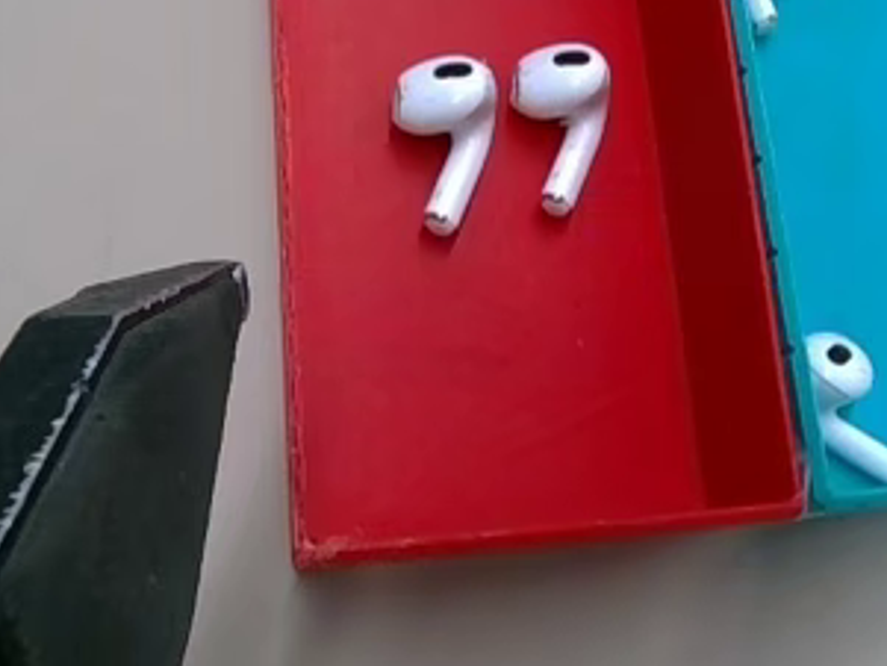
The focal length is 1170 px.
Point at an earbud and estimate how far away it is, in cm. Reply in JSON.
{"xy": [564, 75], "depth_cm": 20.8}
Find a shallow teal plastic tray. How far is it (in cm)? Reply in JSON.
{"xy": [859, 101], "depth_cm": 24.1}
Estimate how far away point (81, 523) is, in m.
0.067
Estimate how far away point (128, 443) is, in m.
0.073
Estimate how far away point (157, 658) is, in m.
0.079
